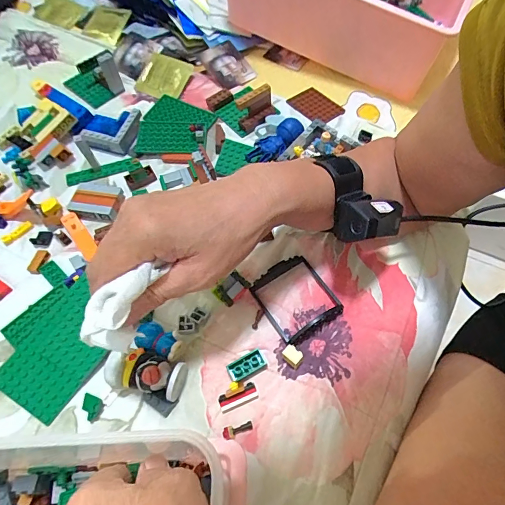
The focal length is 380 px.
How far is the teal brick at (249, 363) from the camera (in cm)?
33.4
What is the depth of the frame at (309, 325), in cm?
35.9
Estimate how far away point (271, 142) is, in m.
0.43
